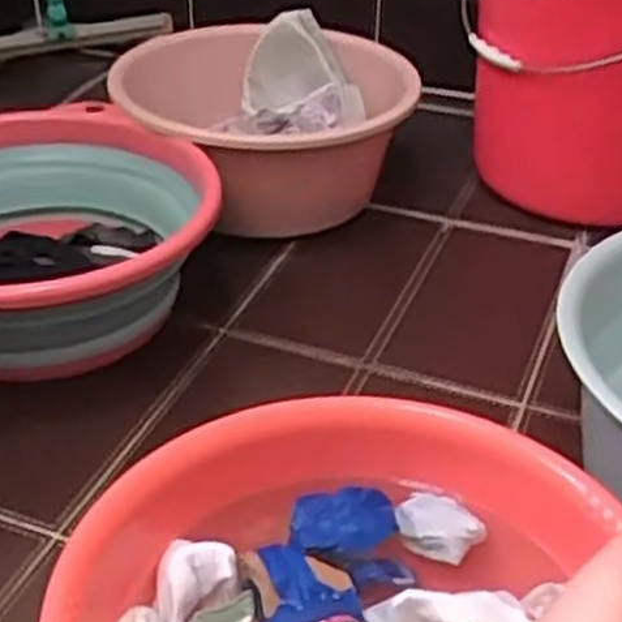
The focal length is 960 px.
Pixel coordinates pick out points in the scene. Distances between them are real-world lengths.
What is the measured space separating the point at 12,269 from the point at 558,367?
0.536 m

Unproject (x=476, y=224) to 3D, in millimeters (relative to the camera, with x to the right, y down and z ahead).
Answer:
(191, -97, 1127)

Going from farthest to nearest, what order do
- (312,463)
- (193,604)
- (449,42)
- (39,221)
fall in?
(449,42) → (39,221) → (312,463) → (193,604)

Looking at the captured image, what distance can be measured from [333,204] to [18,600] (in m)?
0.566

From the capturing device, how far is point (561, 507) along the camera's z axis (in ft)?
2.025

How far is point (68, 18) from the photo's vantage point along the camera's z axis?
1.497m

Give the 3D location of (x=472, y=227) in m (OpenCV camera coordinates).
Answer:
(0.186, -0.094, 1.123)

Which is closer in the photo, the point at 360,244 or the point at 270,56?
the point at 360,244

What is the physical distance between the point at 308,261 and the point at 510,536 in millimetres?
484

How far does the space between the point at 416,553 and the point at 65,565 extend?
9.43 inches

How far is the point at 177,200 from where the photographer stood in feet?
3.382

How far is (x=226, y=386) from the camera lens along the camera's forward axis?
0.888 m

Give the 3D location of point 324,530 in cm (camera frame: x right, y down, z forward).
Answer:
(0.9, 14.8, 63.6)

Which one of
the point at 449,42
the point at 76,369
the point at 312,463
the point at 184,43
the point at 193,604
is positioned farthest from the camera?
the point at 449,42

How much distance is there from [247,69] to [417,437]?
2.275ft

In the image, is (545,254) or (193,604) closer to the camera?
(193,604)

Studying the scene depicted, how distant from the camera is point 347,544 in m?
0.636

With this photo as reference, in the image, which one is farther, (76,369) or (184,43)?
(184,43)

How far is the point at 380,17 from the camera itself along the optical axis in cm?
130.4

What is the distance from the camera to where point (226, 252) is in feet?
3.500

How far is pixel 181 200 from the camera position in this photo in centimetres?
103.1

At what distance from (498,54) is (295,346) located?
1.272 feet

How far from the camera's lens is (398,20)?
1329 millimetres
